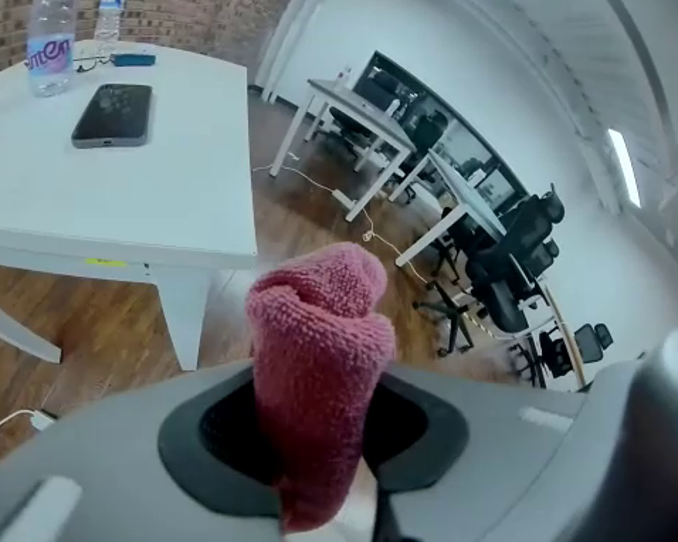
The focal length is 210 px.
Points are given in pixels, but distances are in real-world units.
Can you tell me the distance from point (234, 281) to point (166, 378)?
19.22 inches

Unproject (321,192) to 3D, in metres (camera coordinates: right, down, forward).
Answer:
(-0.139, -0.664, 1.729)

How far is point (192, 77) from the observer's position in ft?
0.848

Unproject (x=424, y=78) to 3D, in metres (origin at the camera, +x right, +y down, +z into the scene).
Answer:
(1.206, -2.409, 2.105)

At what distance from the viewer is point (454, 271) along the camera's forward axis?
220.7cm

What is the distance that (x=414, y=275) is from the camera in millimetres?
1819

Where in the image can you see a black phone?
(112, 115)

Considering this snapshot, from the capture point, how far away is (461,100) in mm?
2199

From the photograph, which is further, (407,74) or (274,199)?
(407,74)

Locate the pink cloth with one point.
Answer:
(318, 365)

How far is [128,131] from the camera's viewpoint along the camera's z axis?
0.122 metres

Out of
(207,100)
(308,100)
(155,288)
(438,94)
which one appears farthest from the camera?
(438,94)

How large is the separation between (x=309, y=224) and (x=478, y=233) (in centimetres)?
155.9

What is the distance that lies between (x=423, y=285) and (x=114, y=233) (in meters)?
1.935

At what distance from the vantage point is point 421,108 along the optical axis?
2399 millimetres

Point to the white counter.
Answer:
(19, 180)

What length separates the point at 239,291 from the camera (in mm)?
889

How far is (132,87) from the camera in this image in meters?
0.139

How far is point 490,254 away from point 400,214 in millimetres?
1237

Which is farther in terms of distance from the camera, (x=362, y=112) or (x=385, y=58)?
(x=385, y=58)
